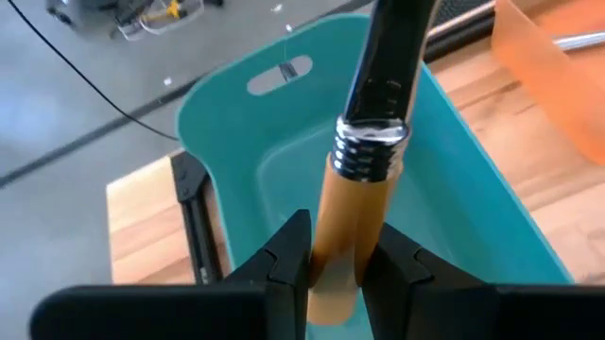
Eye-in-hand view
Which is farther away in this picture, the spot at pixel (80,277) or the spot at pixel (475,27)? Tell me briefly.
The spot at pixel (80,277) is the more distant one.
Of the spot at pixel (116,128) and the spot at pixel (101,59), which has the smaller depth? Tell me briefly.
The spot at pixel (116,128) is nearer the lens.
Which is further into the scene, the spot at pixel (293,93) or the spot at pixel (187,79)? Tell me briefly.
That would be the spot at pixel (187,79).
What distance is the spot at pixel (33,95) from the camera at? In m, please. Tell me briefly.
Approximately 1.87 meters.
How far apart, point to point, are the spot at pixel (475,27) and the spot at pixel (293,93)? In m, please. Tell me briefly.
Roughly 0.21 meters.
